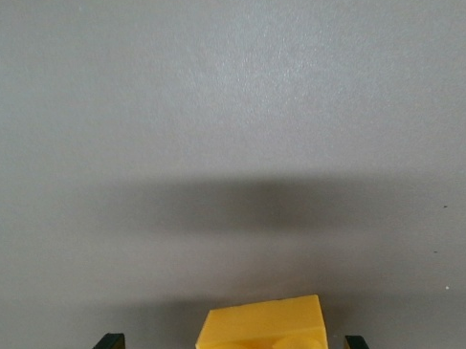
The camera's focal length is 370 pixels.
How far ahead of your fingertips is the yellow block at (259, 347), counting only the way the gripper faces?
About 1.1 centimeters
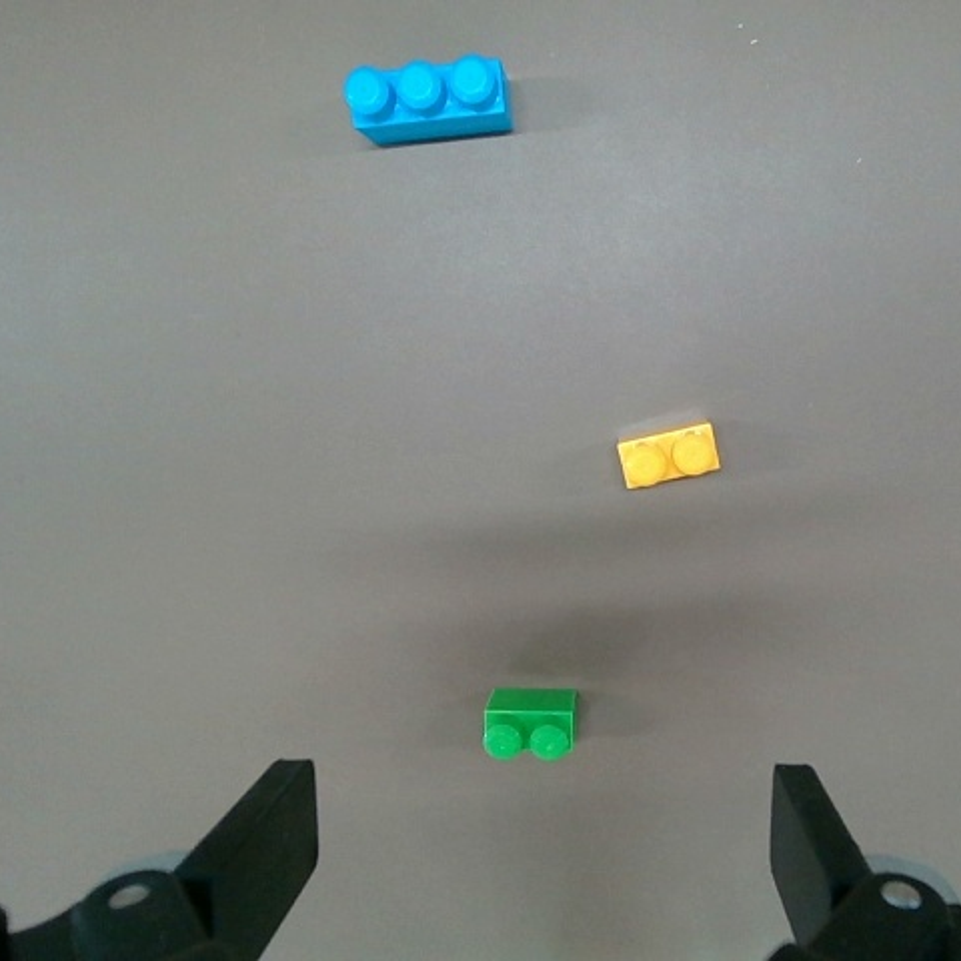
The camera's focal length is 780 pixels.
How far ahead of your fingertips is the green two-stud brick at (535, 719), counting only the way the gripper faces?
About 36.3 centimeters
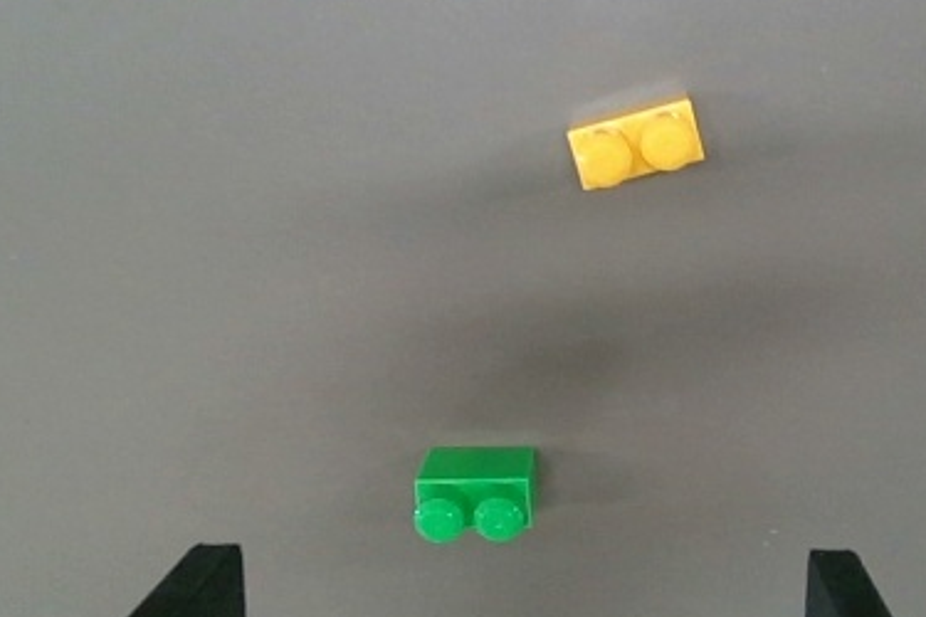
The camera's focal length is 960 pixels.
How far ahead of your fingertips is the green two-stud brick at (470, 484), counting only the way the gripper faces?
About 34.2 centimeters
